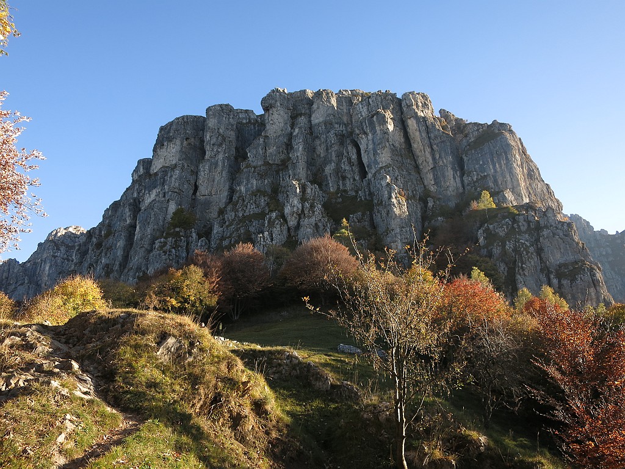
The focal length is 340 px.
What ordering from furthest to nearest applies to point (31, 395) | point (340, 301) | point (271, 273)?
point (271, 273), point (340, 301), point (31, 395)

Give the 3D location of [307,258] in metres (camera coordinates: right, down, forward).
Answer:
(-0.74, 3.79, 54.38)

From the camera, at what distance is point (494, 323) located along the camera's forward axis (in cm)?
2017

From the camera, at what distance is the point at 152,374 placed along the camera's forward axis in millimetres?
11586

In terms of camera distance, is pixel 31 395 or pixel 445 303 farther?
pixel 445 303

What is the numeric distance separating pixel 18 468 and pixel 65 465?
0.86 m

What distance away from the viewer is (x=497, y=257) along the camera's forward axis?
2808 inches

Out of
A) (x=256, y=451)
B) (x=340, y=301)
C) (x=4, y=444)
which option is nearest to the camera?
(x=4, y=444)

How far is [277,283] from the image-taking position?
55.8 m

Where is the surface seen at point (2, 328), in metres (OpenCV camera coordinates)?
(-10.94, 3.30, 11.88)

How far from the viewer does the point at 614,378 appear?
1433 cm

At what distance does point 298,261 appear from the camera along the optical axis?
182ft

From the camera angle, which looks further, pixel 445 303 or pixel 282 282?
pixel 282 282

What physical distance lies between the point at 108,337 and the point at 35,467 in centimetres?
630

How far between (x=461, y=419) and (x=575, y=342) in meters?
6.81

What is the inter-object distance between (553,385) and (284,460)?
1400 centimetres

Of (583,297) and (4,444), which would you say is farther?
(583,297)

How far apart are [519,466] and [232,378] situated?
11294 millimetres

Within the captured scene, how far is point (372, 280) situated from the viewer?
1251cm

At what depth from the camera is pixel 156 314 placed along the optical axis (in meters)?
14.4

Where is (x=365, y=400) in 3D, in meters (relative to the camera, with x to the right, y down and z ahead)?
(2.37, 7.46, 15.12)

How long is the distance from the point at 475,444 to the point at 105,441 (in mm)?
12727

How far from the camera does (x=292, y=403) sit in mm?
14922
